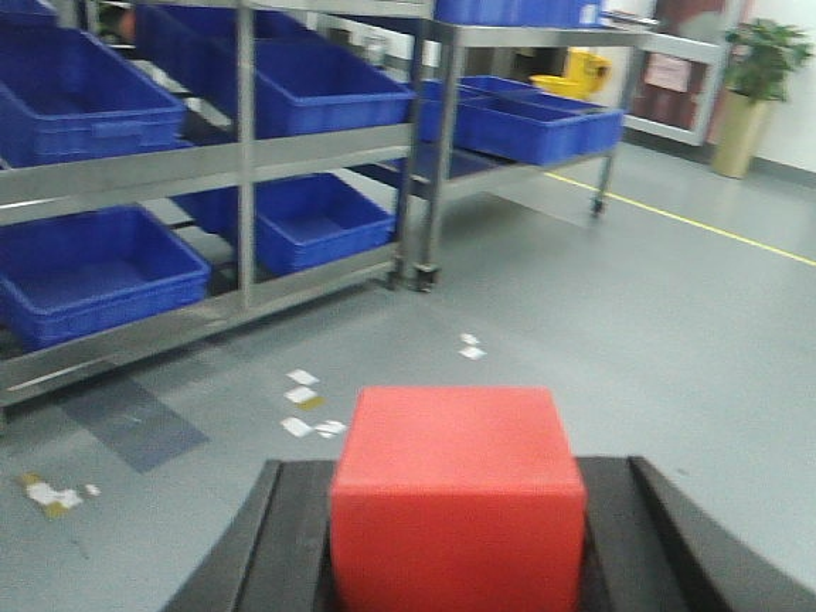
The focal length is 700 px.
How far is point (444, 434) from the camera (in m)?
0.097
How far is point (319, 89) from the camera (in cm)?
198.6
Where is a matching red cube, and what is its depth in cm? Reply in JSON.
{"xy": [458, 492], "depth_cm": 9.2}
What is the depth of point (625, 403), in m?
1.730
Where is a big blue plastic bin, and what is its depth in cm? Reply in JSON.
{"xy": [313, 220], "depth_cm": 212.9}
